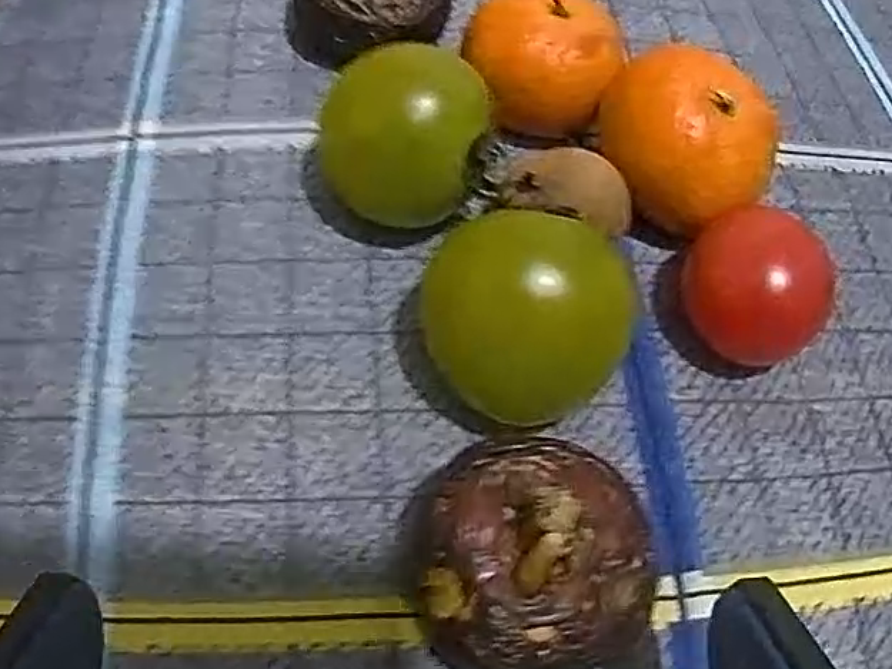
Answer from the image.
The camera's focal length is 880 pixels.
**Picture-wise, is the large green tomato at <523, 314> up or down from the small brown kiwi-like fruit at <565, 190>?**
Down

**Is the width of the large green tomato at <523, 314> greater than 2 cm? Write 1 for yes and 0 for no.**
1

**Direction in the image for moving the small brown kiwi-like fruit at <565, 190> to the dark brown mangosteen? Answer up or down.**
Down

